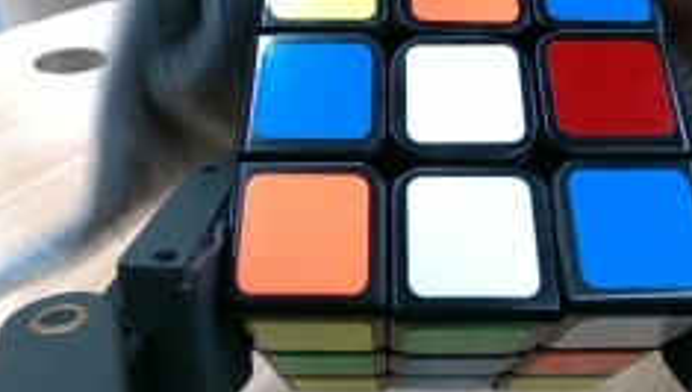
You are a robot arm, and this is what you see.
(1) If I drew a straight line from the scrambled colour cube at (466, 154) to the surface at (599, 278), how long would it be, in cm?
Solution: 2.3 centimetres
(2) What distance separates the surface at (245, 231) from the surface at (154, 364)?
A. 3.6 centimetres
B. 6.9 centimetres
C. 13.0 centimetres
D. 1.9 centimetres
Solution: D
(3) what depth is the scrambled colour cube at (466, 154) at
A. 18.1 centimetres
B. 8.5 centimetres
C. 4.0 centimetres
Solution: B
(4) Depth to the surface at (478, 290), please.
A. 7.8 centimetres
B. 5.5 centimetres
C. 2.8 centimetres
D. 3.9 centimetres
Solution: A
